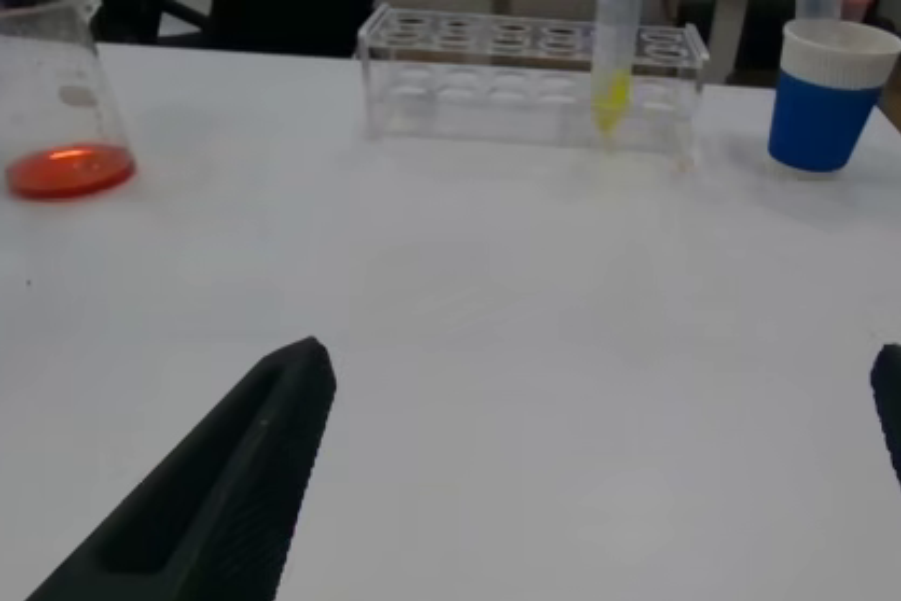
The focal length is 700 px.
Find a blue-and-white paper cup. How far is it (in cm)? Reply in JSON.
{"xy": [841, 54], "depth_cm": 43.7}
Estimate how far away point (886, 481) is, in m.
0.297
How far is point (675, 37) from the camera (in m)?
0.512
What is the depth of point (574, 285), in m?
0.390
